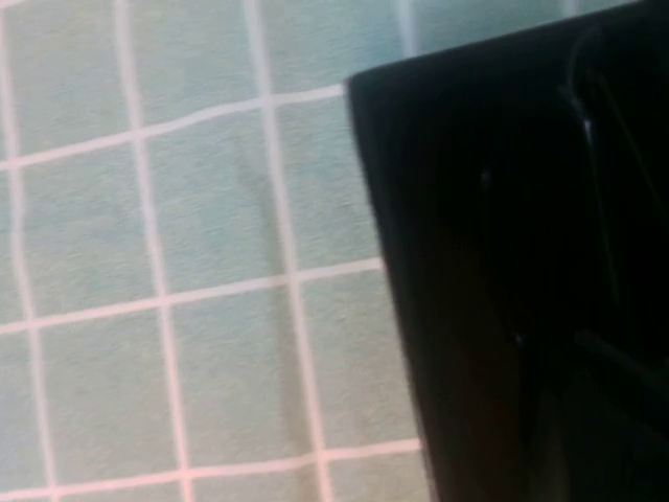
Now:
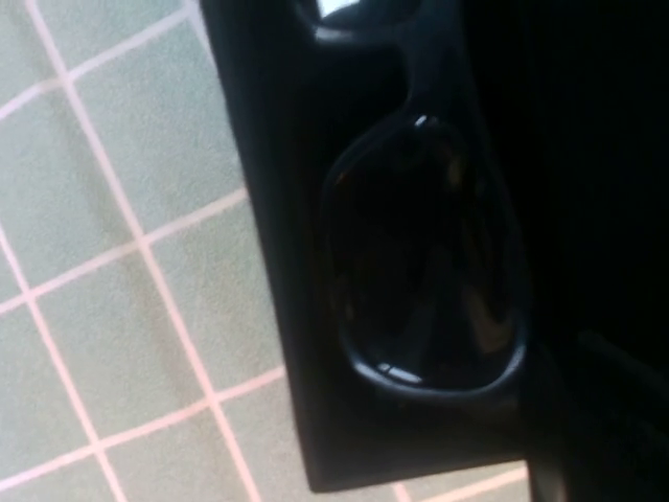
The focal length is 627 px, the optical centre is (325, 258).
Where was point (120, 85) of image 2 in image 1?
[349, 298]
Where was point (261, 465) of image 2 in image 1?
out of view
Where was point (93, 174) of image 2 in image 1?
[295, 374]
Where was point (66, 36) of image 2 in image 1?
[308, 237]
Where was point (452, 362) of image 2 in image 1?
out of view
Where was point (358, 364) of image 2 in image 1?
out of view
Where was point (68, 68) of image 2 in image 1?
[301, 267]
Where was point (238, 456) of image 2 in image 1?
out of view
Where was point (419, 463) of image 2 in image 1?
out of view
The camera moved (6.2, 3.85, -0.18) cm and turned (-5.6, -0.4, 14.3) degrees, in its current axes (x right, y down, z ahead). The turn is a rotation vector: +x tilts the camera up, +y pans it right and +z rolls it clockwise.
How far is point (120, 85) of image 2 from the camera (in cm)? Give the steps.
Match in image 1: (349, 298)
Lens distortion: small
Without the rotation = (349, 298) rotated by (5.6, 0.4, -14.3) degrees = (355, 230)
Disparity in x = 355 - 120 = 235 px
Pixels from centre = 355 - 325 = 30 px
Depth = (focal length · move right - pixels from centre · move ahead) / disparity = (627 · 6.2 - 30 · (-0.18)) / 235 = (3887.4 - (-5.4)) / 235 = 3892.8 / 235 = 16.6 cm
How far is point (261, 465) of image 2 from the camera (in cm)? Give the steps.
Match in image 1: out of view, so can't triangulate
Estimated depth ≈ 17.4 cm
